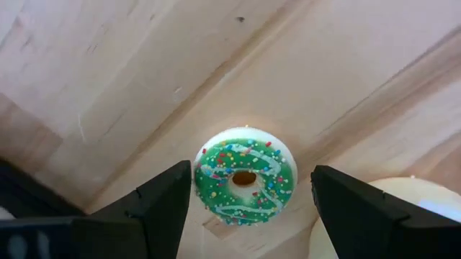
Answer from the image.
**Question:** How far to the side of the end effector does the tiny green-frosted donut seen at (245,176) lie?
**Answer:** Roughly 0.004 m to the left.

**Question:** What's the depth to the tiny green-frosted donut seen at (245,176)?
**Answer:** Looks like 0.119 m.

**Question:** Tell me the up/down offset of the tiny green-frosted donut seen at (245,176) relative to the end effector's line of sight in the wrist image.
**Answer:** 0.007 m down.

